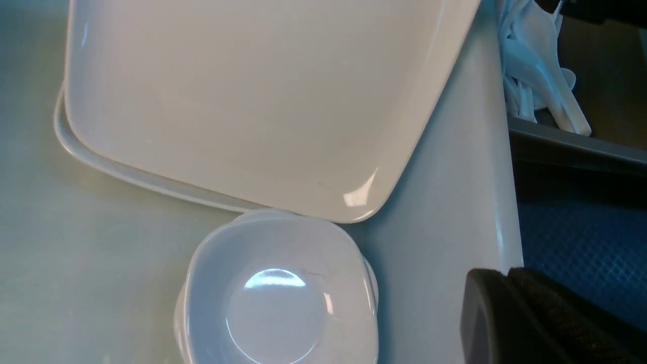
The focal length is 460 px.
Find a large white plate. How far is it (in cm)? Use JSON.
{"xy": [253, 101], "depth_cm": 38.5}
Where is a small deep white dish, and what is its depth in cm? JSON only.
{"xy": [278, 298], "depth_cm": 33.6}
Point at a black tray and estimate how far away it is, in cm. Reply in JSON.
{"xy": [570, 242], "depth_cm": 45.9}
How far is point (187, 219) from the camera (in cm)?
35.3
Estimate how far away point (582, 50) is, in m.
0.548
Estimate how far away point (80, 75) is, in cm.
34.2
